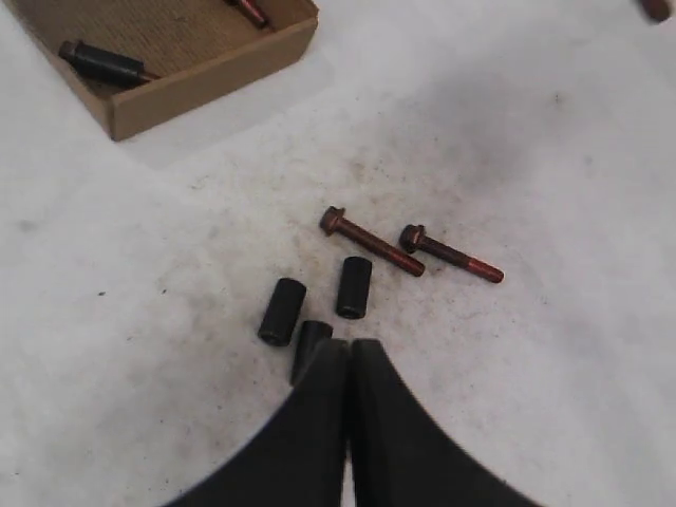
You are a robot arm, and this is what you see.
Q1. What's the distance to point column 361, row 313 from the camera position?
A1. Around 29.8 cm.

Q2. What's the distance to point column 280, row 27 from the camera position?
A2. Around 38.3 cm.

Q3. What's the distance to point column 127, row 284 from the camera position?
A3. Around 27.8 cm.

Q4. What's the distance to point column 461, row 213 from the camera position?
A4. Around 36.9 cm.

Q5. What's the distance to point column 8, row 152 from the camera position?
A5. Around 28.9 cm.

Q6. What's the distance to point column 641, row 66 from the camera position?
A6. Around 51.6 cm.

